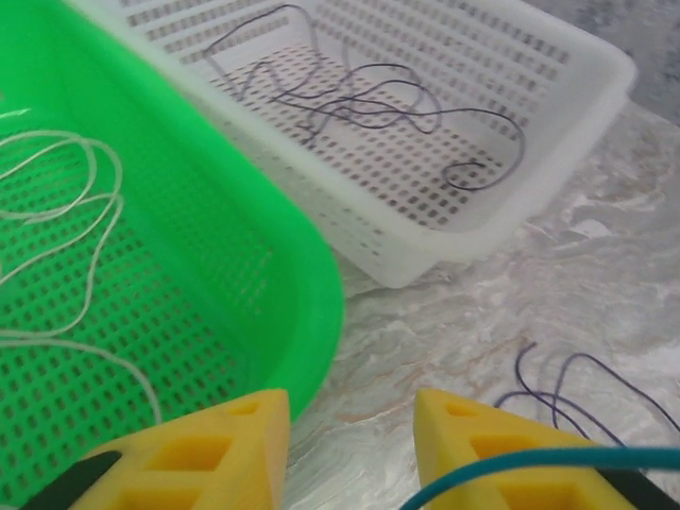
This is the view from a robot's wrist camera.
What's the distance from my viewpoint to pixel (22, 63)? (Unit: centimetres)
30.6

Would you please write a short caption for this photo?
Robot gripper near baskets of thin cords

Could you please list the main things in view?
Two plastic baskets, thin cords, yellow gripper fingers, marbled surface

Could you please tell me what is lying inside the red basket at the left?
That basket is green, not red; it holds pale cord.

